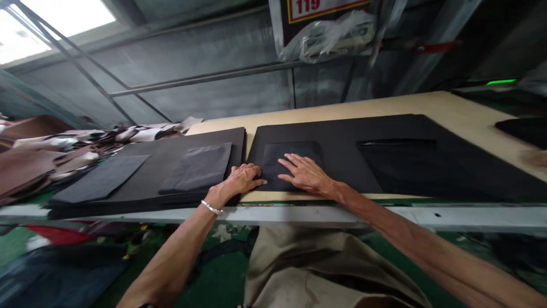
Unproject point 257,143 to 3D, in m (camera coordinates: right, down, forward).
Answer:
(-0.065, -0.057, 0.558)

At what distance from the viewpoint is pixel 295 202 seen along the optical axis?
0.349 meters

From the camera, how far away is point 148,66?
131.5 cm

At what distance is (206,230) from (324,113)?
0.662m

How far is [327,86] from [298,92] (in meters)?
0.295

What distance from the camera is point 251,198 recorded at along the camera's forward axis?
0.371 metres

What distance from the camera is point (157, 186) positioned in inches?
14.52

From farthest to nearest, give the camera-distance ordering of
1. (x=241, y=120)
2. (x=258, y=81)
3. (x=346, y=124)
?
(x=258, y=81) → (x=241, y=120) → (x=346, y=124)

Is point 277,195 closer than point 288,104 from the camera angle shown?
Yes

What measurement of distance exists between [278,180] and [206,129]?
55.1 cm

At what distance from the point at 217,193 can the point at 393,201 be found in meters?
0.369

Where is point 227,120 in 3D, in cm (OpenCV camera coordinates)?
(-26.6, -25.3, 77.8)

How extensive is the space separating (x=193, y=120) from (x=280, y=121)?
55.4 cm

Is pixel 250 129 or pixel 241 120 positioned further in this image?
pixel 241 120

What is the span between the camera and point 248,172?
340 mm

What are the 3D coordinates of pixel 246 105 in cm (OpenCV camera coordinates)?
(-32.9, -77.4, 166.2)

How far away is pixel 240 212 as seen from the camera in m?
0.332

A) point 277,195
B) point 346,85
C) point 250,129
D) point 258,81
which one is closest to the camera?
point 277,195

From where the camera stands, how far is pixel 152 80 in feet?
4.505

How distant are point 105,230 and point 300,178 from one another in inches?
49.93

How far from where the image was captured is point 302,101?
5.103 ft

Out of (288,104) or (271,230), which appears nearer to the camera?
(271,230)

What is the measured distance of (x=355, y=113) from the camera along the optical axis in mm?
600
